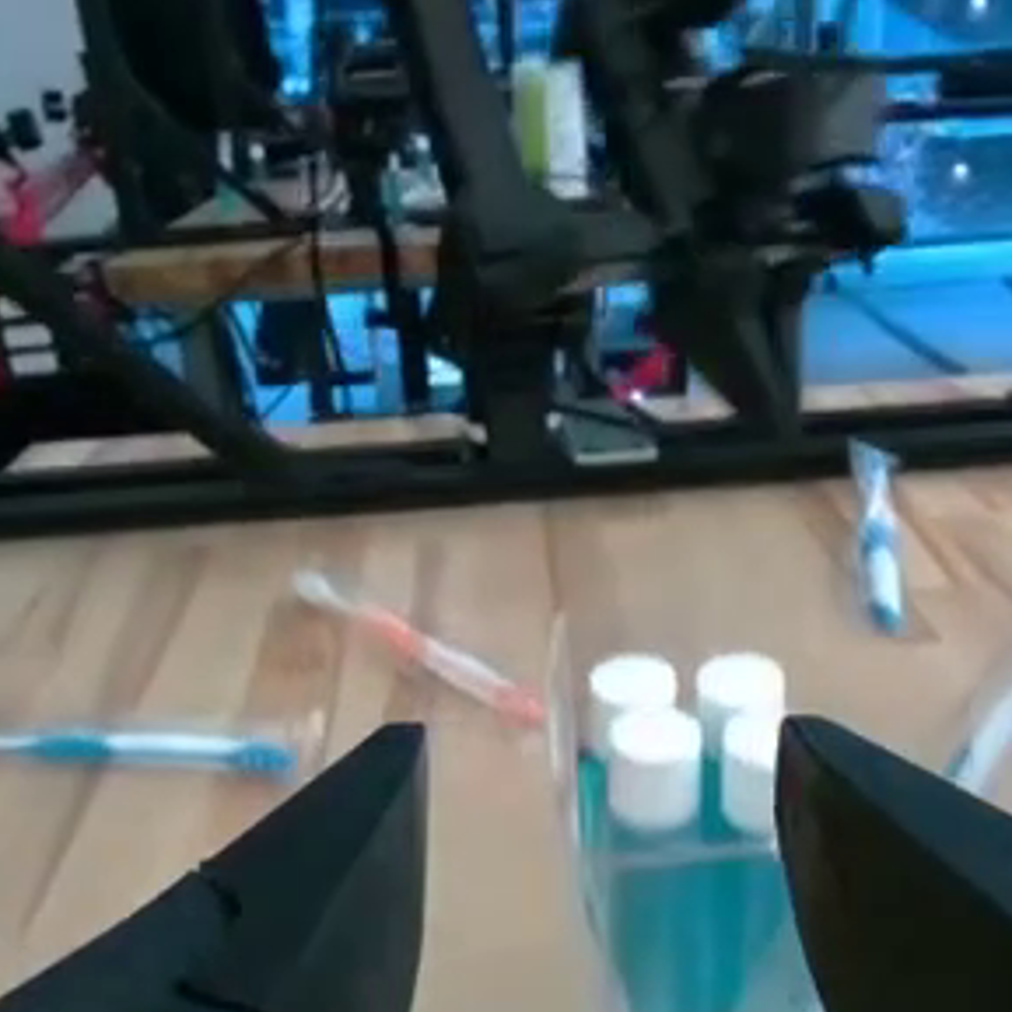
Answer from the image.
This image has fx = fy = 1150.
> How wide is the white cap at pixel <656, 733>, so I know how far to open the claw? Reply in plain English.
Something like 2.2 cm.
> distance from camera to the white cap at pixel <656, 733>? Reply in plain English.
Looks like 27.4 cm.
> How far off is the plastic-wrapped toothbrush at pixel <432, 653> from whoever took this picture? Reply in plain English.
51.0 cm, roughly.
